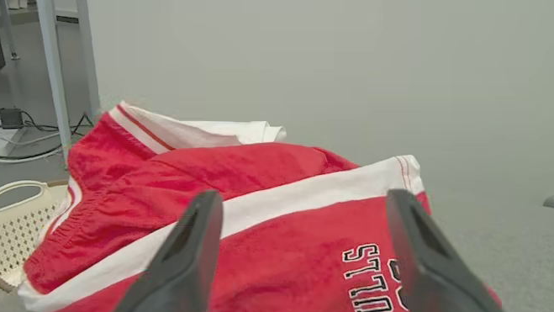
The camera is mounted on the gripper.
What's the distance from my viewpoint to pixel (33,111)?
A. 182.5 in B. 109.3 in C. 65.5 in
C
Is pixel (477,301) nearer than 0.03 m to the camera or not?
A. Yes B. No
B
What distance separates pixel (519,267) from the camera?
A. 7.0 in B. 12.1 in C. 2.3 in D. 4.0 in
B
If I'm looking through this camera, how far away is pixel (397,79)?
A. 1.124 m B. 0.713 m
B
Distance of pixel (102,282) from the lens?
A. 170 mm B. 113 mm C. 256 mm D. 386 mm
C
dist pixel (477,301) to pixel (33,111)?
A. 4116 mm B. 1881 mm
B
